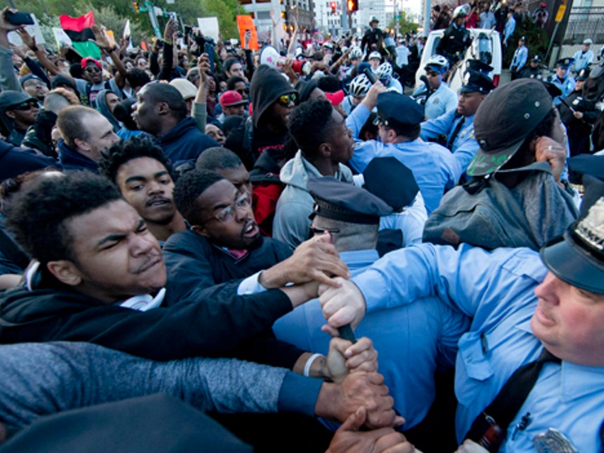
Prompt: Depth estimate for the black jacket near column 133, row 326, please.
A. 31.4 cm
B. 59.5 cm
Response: B

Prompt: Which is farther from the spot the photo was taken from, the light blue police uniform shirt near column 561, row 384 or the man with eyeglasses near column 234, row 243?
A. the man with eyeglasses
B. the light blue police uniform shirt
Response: A

